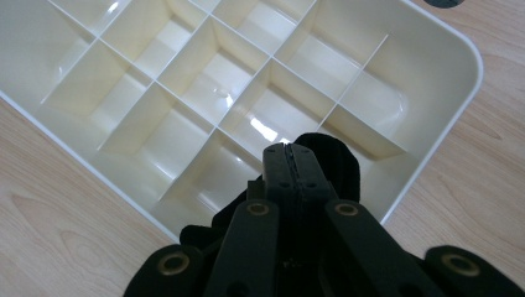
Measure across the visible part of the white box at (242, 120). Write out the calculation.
Physical span: about 25.3 cm
Edge pixels: (29, 120), (456, 120)
Span in pixels = 456 - 29 = 427 px
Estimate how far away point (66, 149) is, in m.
0.159
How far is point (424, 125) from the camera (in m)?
0.185
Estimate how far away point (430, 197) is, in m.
0.221
